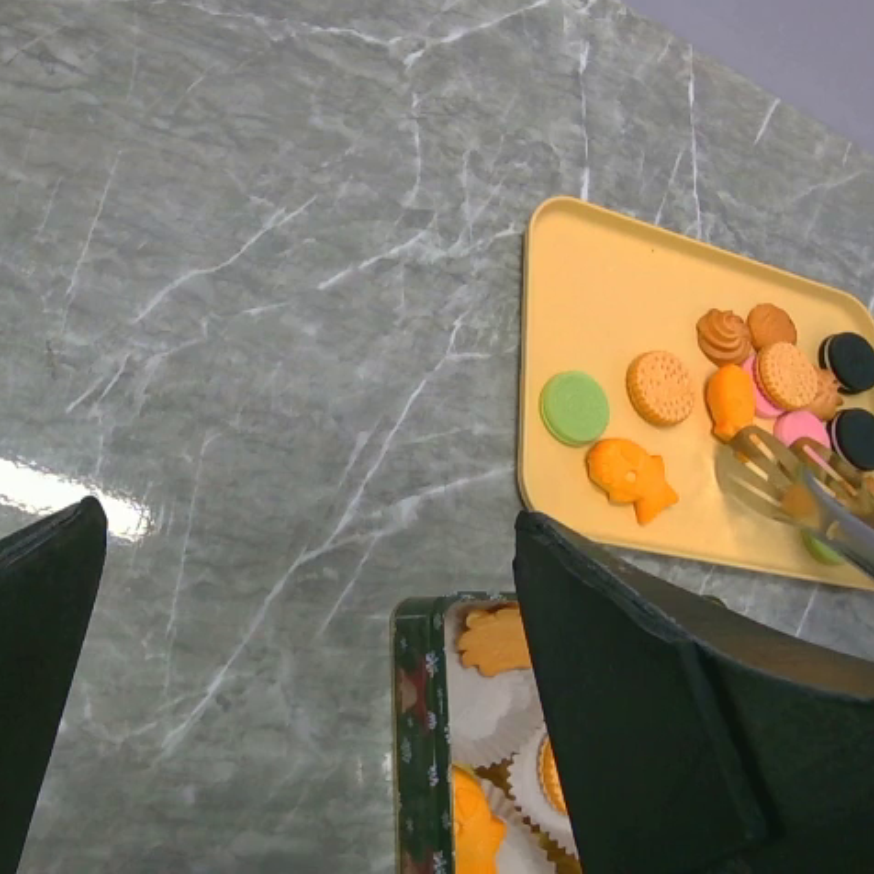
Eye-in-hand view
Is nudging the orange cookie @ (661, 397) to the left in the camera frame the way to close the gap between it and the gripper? Yes.
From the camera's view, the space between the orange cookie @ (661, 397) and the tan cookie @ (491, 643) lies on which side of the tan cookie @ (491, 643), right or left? Right.
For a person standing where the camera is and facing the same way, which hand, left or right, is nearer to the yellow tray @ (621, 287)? Right.
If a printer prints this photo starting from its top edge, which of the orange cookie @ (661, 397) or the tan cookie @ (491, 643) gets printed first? The orange cookie.
